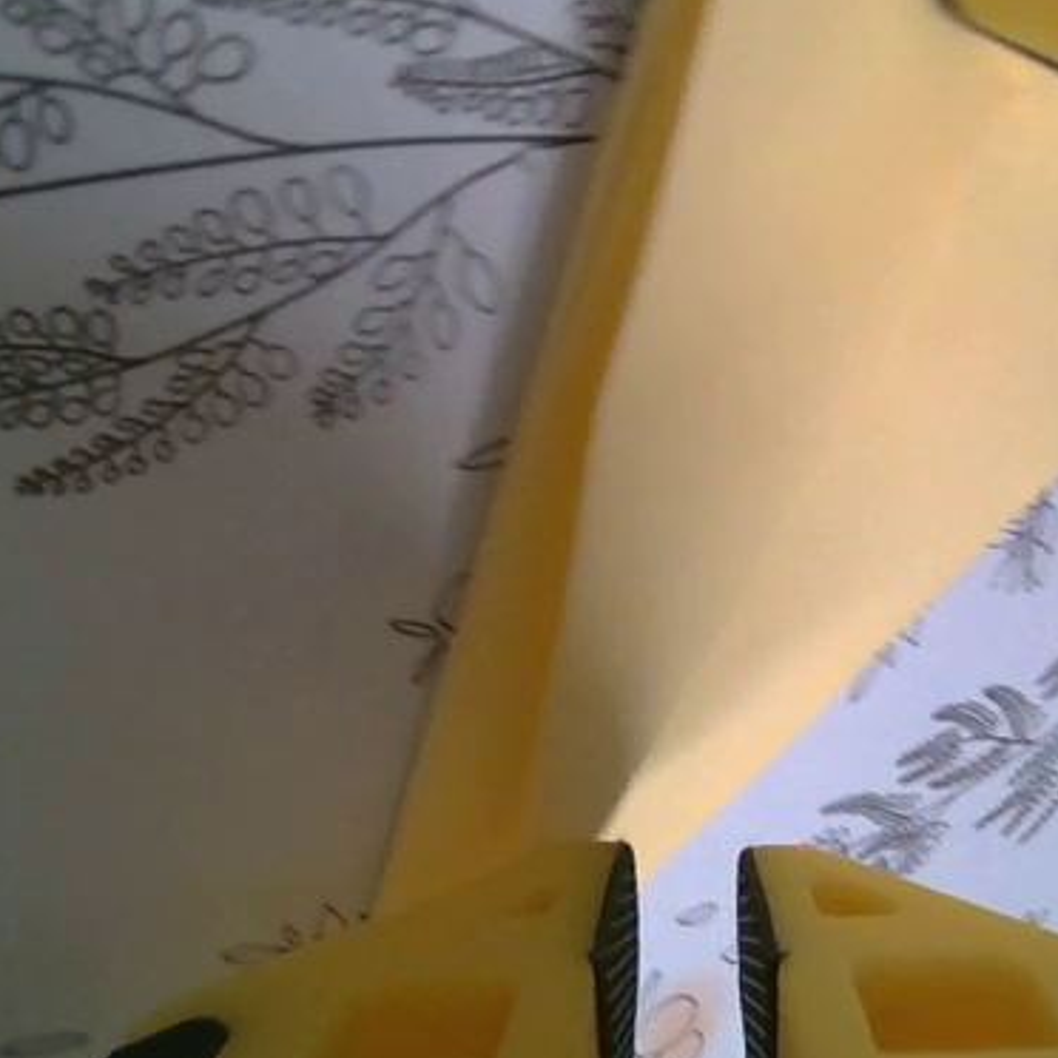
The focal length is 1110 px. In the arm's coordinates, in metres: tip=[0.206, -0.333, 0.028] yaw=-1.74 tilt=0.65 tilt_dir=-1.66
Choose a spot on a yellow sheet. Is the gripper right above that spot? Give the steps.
Yellow sheet: pixel (880, 260)
Going straight down, the gripper lands at: (592, 804)
Offset right in the image: about 0.034 m
Offset up in the image: about 0.047 m
Image right, in the arm's axes = (cos(yaw), sin(yaw)) = (cos(-1.74), sin(-1.74)) = (-0.168, -0.986)
Image up, in the arm's axes = (-sin(yaw), cos(yaw)) = (0.986, -0.168)
Move = offset right * image right + offset up * image up = 0.034 * (-0.168, -0.986) + 0.047 * (0.986, -0.168) = (0.041, -0.041) m
New position = tip + move = (0.206, -0.333) + (0.041, -0.041) = (0.247, -0.374) m
Distance to move = sqrt(0.041^2 + (-0.041)^2) = 0.058 m
Lined up (within 0.02 m)? 0.058 >= 0.02, so no
